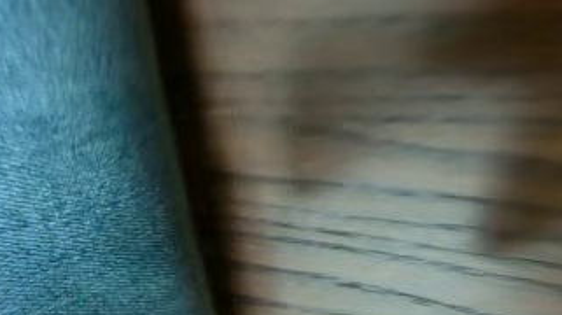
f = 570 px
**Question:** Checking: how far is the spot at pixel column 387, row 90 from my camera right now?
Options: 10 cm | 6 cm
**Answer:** 10 cm

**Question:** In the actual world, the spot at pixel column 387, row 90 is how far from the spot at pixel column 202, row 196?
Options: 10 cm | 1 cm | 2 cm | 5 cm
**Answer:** 5 cm

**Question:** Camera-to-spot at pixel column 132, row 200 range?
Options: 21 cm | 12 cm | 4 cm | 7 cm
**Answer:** 12 cm

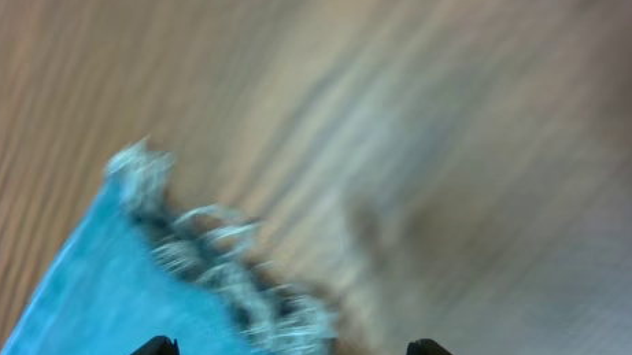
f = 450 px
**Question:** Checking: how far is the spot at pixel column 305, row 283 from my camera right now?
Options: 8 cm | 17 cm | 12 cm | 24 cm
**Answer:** 17 cm

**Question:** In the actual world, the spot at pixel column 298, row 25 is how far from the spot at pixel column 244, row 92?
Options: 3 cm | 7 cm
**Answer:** 3 cm

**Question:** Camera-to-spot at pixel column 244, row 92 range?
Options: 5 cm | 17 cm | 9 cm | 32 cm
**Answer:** 17 cm

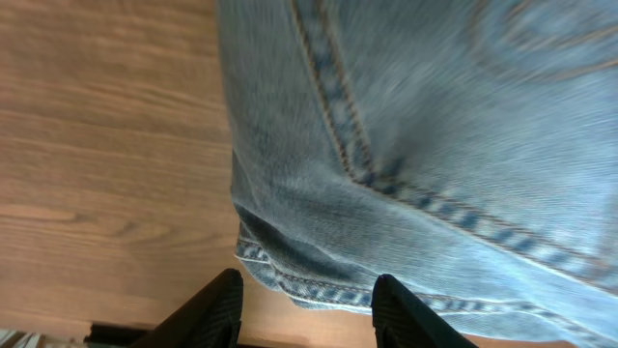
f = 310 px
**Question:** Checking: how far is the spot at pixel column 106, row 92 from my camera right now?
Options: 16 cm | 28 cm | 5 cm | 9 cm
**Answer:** 16 cm

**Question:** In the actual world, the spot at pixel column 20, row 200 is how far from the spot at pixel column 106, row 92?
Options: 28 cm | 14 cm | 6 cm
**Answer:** 14 cm

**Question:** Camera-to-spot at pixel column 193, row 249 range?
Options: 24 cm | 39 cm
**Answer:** 24 cm

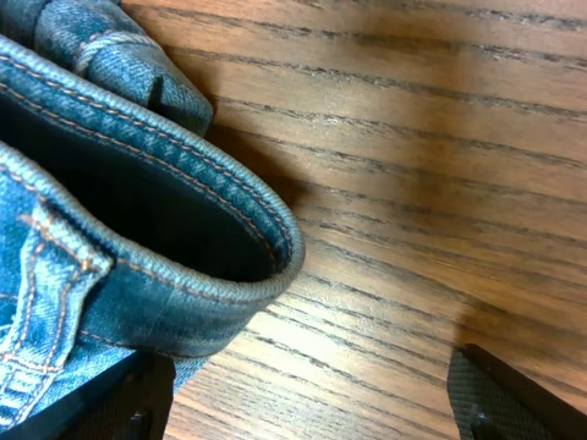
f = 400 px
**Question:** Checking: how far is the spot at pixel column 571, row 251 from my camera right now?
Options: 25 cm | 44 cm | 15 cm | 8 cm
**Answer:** 8 cm

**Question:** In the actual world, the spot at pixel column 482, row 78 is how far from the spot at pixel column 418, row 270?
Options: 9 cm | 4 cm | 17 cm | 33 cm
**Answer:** 4 cm

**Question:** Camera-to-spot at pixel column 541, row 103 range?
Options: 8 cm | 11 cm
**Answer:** 8 cm

